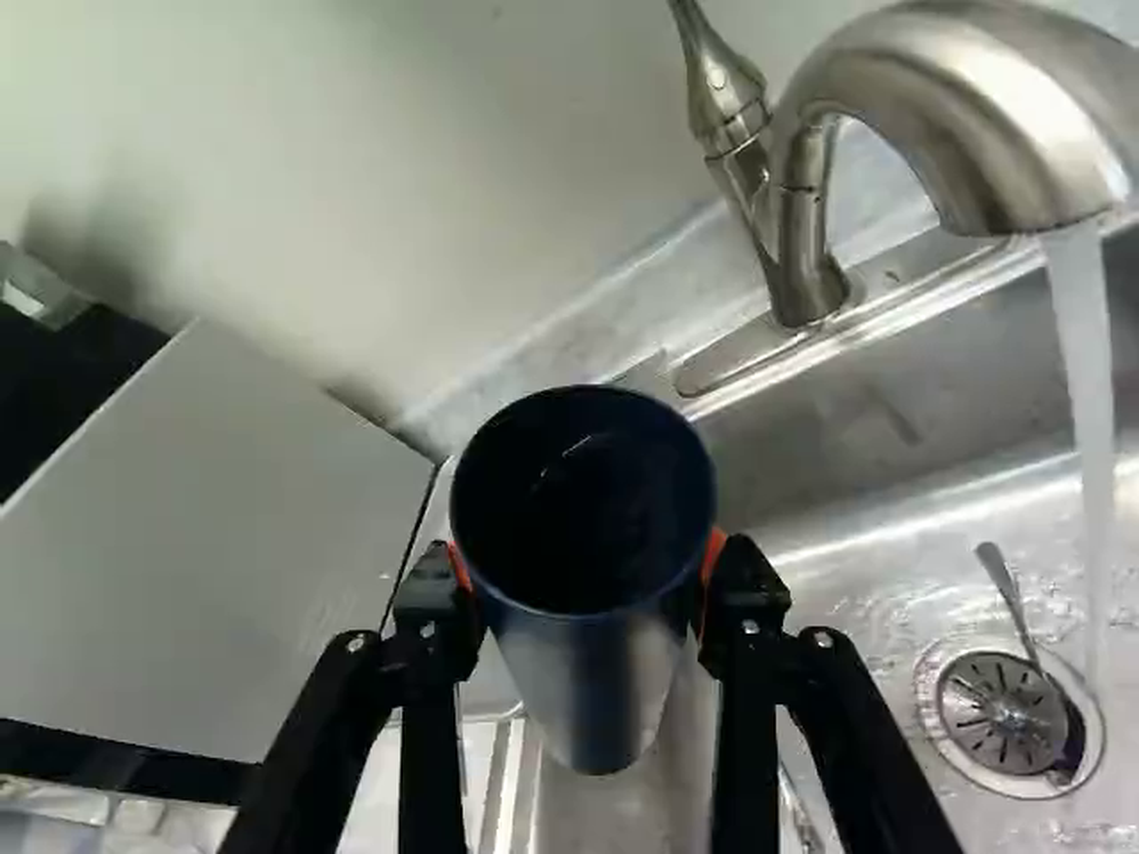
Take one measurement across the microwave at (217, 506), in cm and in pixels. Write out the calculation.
Actual size ≈ 41.2 cm
Edges: (217, 324), (217, 803)
Apparent size = 803 − 324 = 479 px
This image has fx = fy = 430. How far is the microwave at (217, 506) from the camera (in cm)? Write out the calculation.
Depth = focal length × actual size / apparent size = 430 × 41.2 / 479 = 37.0 cm
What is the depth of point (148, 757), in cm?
27.7
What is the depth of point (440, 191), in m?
0.392
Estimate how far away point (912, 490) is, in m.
0.394
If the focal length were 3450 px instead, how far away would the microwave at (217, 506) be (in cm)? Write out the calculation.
Depth = focal length × actual size / apparent size = 3450 × 41.2 / 479 = 296.7 cm
